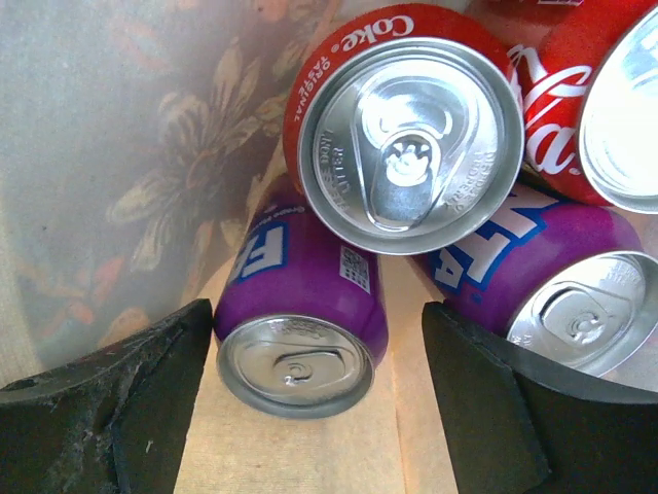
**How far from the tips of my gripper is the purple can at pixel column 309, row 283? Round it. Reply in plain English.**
The Euclidean distance from the gripper fingertips to the purple can at pixel column 309, row 283 is 3 centimetres.

